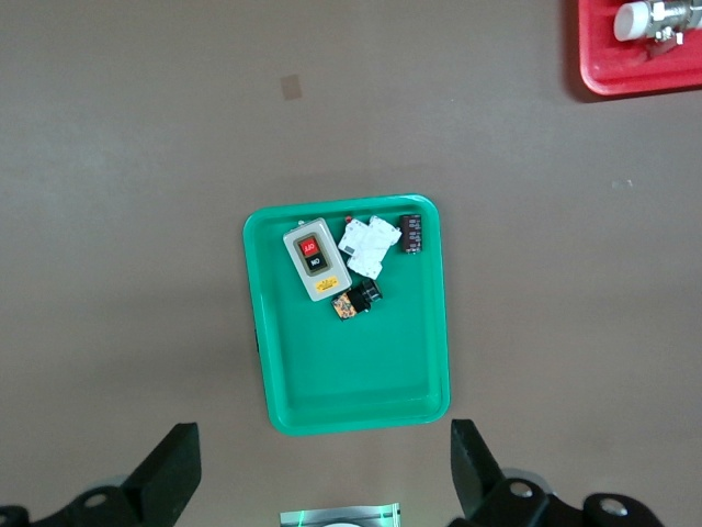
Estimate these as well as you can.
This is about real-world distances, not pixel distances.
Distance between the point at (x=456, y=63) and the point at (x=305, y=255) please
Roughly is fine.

The actual distance between the point at (x=456, y=63) and the point at (x=305, y=255) is close to 0.32m.

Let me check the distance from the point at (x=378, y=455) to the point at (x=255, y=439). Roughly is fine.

A straight line from the point at (x=378, y=455) to the point at (x=255, y=439) would be 0.19m long.

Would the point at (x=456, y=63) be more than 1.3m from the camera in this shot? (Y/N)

N

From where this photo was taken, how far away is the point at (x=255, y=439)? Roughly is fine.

The point at (x=255, y=439) lies at roughly 0.65m from the camera.

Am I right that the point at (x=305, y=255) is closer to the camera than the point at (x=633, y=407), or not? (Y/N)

Y

